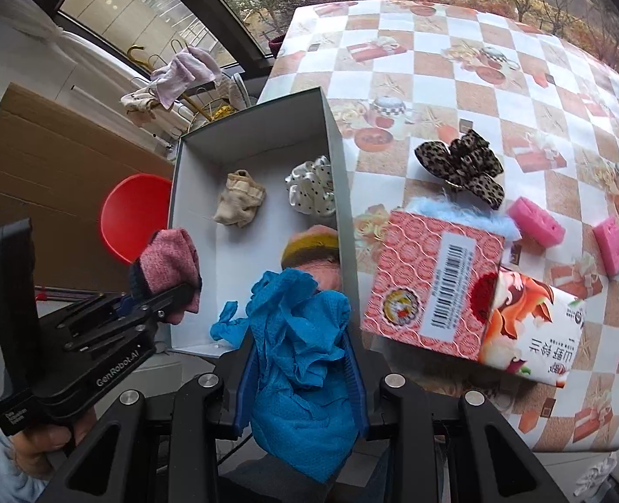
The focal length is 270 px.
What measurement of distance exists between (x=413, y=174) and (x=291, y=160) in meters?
0.169

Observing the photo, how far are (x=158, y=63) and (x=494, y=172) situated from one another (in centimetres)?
116.4

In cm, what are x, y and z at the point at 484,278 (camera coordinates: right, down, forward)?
(10.4, 1.5, 13.4)

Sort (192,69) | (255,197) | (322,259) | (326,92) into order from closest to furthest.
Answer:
(322,259), (255,197), (326,92), (192,69)

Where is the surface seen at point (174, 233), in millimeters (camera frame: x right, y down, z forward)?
(-99, -14, 179)

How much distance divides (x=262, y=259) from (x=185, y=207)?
0.125 m

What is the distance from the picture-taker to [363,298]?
0.997ft

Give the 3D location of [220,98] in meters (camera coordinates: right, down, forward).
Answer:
(-0.398, -0.700, 1.027)

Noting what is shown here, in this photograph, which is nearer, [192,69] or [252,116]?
[252,116]

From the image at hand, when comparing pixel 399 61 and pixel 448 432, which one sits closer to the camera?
pixel 448 432

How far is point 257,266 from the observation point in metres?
0.352

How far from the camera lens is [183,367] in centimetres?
104.1

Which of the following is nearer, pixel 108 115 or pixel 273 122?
pixel 273 122

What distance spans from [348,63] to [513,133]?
283mm

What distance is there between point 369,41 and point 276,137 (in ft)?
0.865

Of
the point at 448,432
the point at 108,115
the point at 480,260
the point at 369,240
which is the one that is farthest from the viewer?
the point at 108,115

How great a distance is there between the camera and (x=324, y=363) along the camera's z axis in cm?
9.8

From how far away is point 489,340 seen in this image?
19.2 centimetres

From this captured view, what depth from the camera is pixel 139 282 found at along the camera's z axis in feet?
0.549

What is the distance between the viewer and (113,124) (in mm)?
936

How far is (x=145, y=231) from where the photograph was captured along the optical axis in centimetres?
66.7

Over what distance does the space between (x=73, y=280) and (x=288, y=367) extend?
103.9 cm

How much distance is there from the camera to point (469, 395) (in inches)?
2.53
